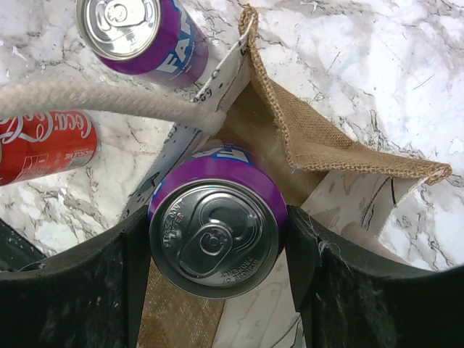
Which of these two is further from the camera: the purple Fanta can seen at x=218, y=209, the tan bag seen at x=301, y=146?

tan bag

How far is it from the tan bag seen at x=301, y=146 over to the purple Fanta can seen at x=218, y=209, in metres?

0.063

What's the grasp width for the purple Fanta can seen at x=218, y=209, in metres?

0.061

